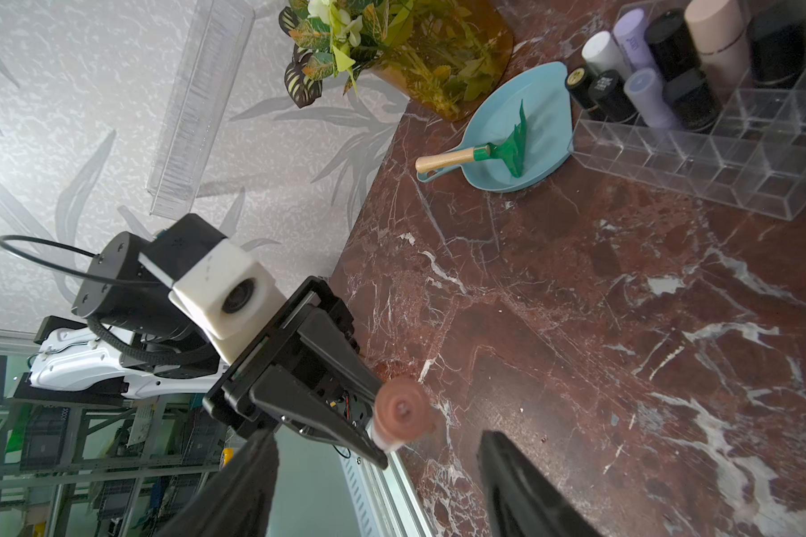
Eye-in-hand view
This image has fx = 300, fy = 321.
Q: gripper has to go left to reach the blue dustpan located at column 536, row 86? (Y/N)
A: N
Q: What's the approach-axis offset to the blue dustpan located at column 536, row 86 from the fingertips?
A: roughly 14.5 inches
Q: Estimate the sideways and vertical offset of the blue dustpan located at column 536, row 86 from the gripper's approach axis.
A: 7.7 inches right and 4.4 inches up
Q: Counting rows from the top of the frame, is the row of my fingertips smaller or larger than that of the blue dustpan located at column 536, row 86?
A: larger
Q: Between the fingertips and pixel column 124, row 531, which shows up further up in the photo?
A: the fingertips
